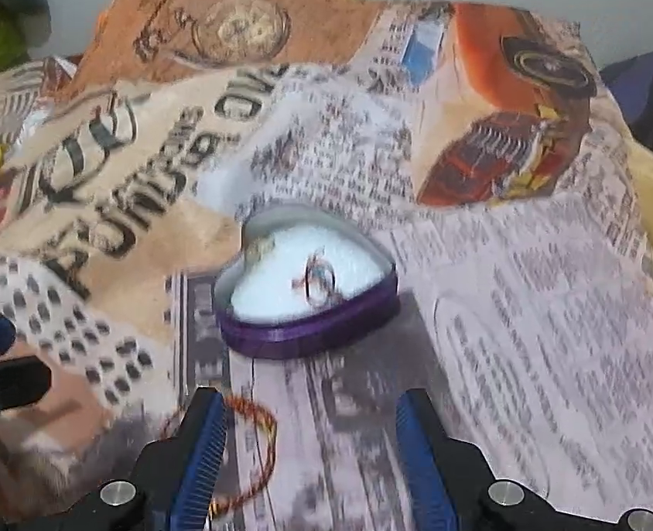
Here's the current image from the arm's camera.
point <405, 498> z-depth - 0.185 metres
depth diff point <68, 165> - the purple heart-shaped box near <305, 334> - 0.130 metres
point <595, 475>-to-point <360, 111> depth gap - 0.196 metres
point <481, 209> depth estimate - 0.328 metres
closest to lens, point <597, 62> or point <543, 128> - point <543, 128>
